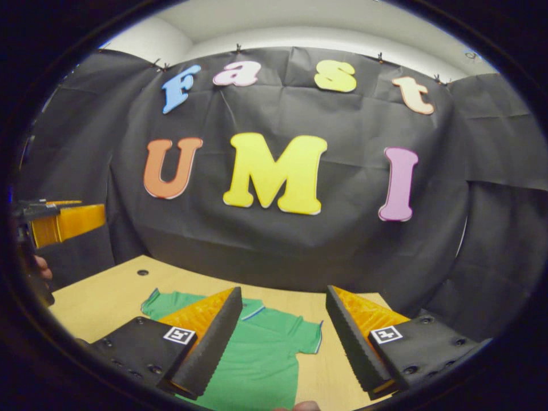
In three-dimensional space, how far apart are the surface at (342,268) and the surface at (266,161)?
53.5 cm
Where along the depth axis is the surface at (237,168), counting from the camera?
65.3 cm
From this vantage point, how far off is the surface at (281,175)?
63.4 cm
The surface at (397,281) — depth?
59.8 cm
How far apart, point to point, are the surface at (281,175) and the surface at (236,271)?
45.4 cm
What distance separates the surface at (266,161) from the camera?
64.1 cm
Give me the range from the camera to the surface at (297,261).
64.1 cm
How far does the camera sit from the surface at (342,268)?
63.1 cm
